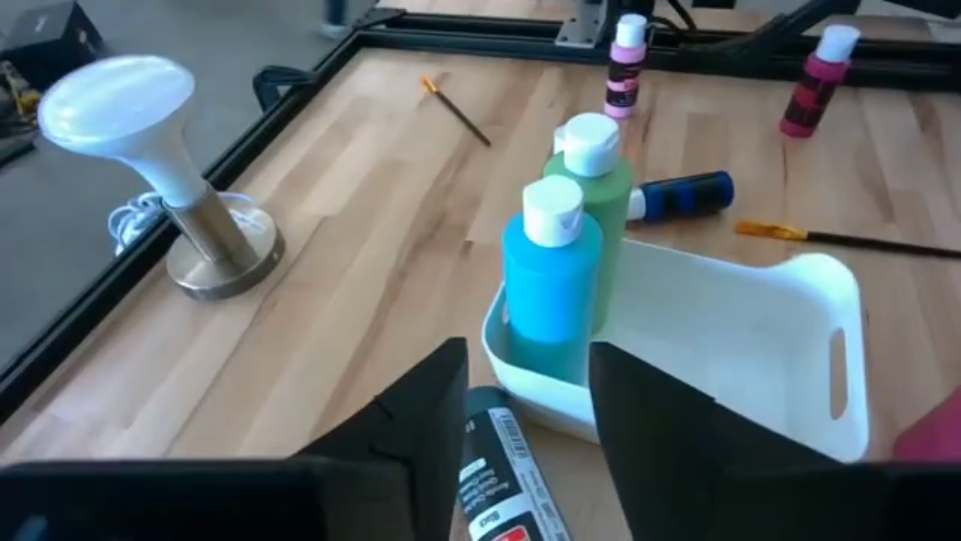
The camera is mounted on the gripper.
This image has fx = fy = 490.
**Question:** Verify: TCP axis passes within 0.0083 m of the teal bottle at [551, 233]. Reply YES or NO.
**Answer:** NO

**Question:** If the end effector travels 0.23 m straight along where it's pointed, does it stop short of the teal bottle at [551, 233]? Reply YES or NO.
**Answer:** NO

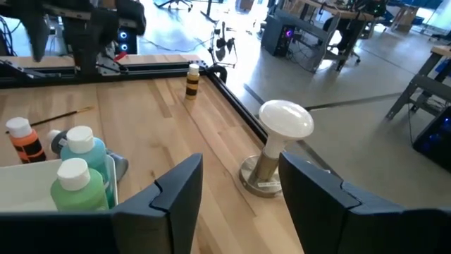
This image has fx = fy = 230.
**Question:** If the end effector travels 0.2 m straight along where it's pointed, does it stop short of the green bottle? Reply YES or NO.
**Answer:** NO

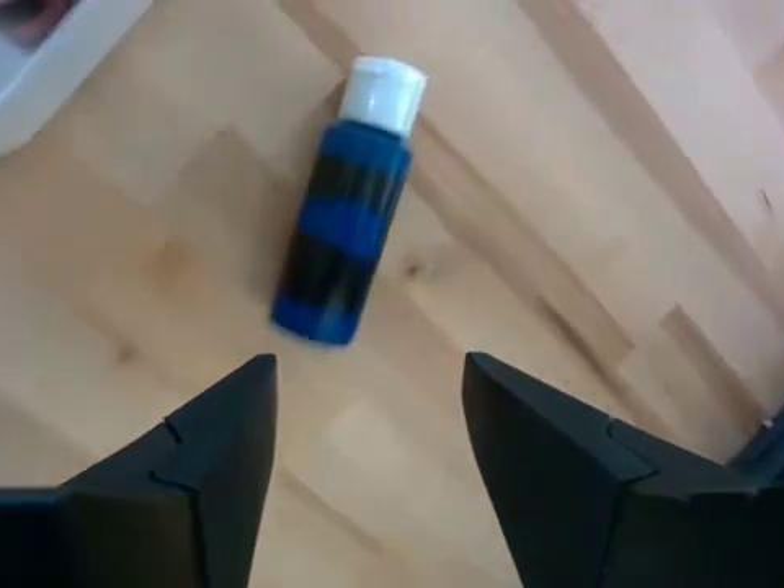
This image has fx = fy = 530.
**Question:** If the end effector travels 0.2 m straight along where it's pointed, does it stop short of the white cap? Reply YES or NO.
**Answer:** NO

